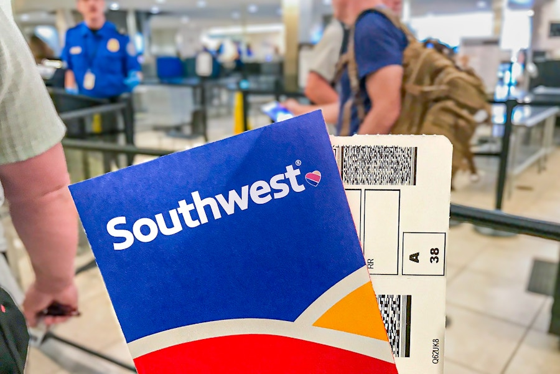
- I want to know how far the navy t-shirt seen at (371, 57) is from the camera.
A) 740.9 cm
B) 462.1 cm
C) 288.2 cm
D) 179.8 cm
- C
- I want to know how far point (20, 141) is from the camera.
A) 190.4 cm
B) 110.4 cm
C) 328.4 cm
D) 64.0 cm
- A
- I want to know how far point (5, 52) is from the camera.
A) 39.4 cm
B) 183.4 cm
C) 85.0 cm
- B
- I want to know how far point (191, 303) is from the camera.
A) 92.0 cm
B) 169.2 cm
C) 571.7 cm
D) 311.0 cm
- B
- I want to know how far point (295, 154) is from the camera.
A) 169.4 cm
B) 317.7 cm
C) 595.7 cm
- A
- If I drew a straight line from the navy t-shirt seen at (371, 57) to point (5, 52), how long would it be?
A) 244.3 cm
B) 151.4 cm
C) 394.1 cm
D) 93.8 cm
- B
